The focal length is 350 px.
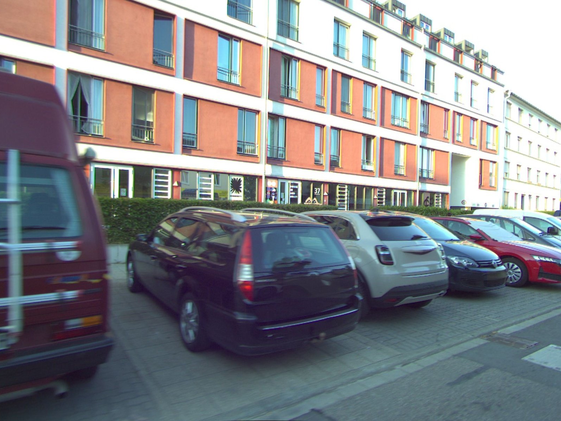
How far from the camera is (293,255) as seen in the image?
145 inches

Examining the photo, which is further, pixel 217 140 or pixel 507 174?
pixel 507 174

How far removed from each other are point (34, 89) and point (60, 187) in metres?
0.81

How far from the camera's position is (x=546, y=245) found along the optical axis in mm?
8648

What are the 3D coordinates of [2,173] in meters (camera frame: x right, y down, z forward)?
(-2.04, -0.26, 2.45)

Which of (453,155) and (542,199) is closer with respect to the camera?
(453,155)

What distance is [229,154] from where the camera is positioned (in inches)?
714

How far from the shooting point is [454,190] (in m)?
33.9

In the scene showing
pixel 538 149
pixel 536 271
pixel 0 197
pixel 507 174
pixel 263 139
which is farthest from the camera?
pixel 538 149

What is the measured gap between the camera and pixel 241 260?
3.21 metres

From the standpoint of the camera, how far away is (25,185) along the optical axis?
2287 millimetres

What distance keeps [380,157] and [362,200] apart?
3.54 m

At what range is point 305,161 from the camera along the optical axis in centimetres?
2124

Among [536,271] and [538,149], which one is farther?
[538,149]

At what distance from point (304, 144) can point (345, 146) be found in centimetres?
368

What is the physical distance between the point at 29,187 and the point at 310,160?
19657 millimetres

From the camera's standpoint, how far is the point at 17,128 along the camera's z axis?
243cm

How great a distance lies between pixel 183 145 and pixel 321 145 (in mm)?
9154

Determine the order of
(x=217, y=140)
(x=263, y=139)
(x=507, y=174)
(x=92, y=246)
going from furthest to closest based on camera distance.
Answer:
(x=507, y=174), (x=263, y=139), (x=217, y=140), (x=92, y=246)

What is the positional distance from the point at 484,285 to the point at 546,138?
5198 centimetres

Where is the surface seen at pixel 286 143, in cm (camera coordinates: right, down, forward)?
(36, -379, 2038)

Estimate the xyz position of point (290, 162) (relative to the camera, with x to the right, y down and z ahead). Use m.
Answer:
(0.56, -2.75, 20.58)

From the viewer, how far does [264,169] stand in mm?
19478
